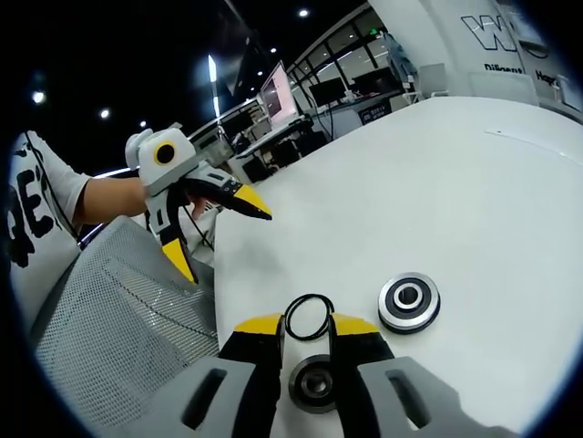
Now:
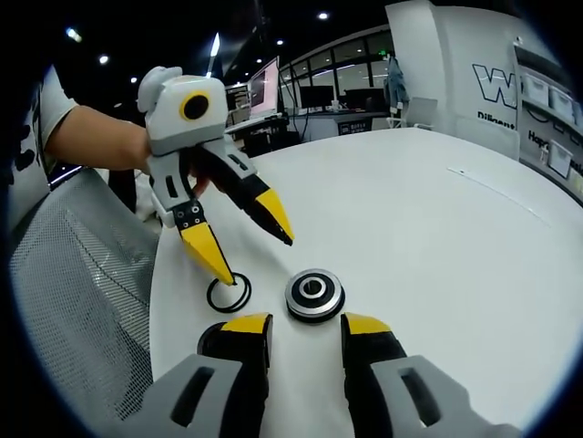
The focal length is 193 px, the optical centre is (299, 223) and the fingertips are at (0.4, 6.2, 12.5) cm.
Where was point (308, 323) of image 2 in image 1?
[405, 335]
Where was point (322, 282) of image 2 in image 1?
[417, 288]
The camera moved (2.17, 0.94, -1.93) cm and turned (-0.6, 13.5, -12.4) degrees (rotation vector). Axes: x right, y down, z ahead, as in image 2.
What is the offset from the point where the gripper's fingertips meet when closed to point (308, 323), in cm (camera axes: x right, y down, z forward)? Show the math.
Same point in image 1: (405, 335)
Lens distortion: too large to triangulate
Depth by eye ≈ 13.0 cm
Right of the camera ≈ 0.6 cm
Down from the camera ≈ 7.4 cm
From the fingertips = (right, down, depth) − fingertips = (0.6, 7.4, 13.0) − (0.4, 6.2, 12.5) = (0.2, 1.2, 0.5) cm
Between the fingers? maybe
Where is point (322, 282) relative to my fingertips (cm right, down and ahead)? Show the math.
Same point in image 1: (417, 288)
Lens distortion: too large to triangulate
Depth by eye ≈ 13.6 cm
Right of the camera = (x − centre x) × depth ÷ focal length = (322 − 299) × 13.6 ÷ 193 = 1.6 cm
Down from the camera = (y − centre y) × depth ÷ focal length = (282 − 223) × 13.6 ÷ 193 = 4.2 cm
From the fingertips = (right, down, depth) − fingertips = (1.6, 4.2, 13.6) − (0.4, 6.2, 12.5) = (1.2, -2.0, 1.1) cm
Between the fingers? no
